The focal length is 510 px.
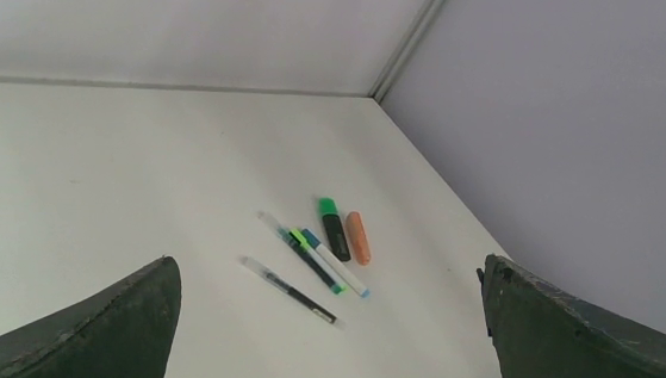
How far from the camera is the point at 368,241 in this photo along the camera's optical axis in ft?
2.460

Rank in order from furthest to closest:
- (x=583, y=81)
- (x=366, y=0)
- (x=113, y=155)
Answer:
(x=366, y=0) > (x=583, y=81) > (x=113, y=155)

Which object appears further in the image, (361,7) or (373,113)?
(373,113)

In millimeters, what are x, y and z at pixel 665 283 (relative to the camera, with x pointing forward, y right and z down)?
(782, 517, 147)

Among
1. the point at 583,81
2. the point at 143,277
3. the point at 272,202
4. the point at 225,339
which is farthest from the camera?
the point at 583,81

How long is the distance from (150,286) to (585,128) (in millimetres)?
868

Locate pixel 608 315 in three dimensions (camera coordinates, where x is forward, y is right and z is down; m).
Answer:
(0.094, 0.052, 0.024)

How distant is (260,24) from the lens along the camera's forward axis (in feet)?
2.710

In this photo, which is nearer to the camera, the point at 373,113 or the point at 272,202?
the point at 272,202

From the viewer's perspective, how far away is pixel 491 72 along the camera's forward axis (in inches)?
37.72

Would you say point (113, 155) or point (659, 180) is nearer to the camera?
point (113, 155)

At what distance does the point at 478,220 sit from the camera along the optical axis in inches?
37.37

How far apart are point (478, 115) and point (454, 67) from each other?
0.358 ft

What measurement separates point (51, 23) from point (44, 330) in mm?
668

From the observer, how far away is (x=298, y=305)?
1.974 ft

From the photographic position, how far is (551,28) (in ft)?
2.871

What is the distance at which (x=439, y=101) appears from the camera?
104.4 cm

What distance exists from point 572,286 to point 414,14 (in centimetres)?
59.3

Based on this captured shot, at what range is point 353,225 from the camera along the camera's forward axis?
726 millimetres

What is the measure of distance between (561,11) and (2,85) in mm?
838

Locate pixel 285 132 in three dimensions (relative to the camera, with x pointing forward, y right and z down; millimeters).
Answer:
(849, -79, -91)

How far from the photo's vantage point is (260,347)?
53.9 centimetres

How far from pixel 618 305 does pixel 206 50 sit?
2.572 feet
